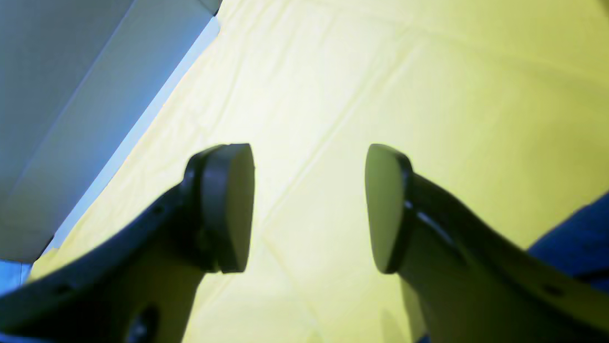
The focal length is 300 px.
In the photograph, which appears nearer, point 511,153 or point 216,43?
point 511,153

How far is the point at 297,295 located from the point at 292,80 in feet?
0.709

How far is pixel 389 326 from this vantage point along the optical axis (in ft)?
0.596

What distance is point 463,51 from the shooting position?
0.719ft

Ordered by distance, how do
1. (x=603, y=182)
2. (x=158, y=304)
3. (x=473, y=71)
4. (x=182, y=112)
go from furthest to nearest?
(x=182, y=112) > (x=473, y=71) > (x=603, y=182) > (x=158, y=304)

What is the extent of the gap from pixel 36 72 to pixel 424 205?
556mm

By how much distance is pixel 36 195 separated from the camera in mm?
521

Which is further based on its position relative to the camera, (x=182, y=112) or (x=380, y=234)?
(x=182, y=112)

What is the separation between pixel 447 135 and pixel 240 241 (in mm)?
166

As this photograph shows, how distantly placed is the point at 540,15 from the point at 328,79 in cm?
16.9

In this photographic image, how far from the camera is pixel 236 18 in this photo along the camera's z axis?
1.534 ft

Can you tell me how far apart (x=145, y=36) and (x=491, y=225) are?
52.5 centimetres

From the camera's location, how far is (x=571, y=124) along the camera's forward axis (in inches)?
6.39

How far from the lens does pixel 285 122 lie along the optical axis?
1.021 feet

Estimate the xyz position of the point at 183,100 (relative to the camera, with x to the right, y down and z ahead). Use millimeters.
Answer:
(-179, -105, 468)

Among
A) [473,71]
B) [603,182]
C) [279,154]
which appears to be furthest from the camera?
[279,154]

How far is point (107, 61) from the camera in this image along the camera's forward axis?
0.473 meters

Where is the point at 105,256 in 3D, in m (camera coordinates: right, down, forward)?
(-0.041, 0.018, 0.065)

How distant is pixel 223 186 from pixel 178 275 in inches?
1.01

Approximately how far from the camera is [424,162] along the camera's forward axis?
0.207m

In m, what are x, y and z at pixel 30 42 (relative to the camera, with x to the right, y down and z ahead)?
(-0.358, -0.169, 0.421)

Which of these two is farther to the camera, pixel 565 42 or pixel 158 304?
pixel 565 42

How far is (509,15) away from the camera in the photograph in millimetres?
207
